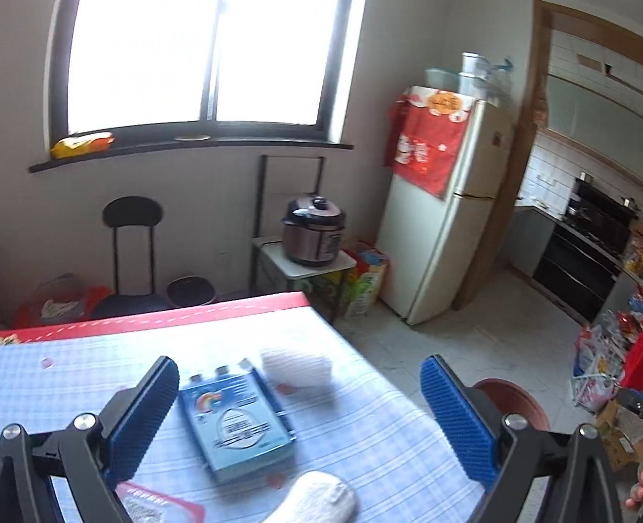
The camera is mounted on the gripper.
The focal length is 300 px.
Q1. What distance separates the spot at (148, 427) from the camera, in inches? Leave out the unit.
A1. 3.0

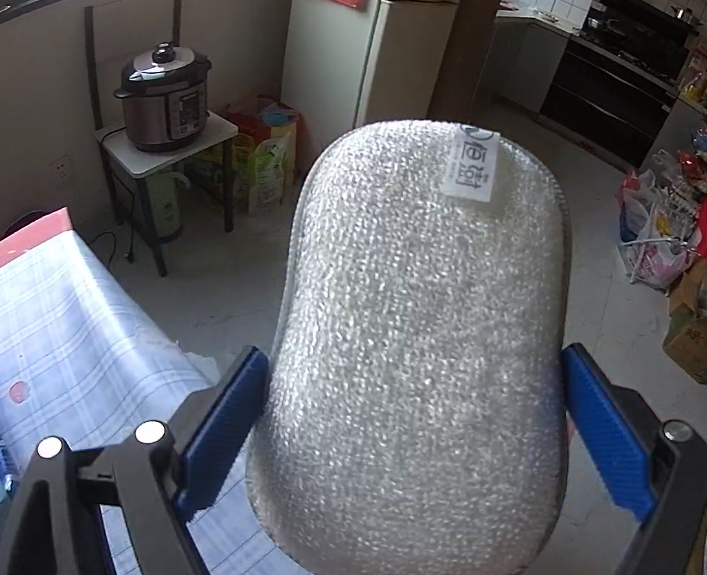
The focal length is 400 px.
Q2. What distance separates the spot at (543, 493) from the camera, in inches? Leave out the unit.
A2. 3.2

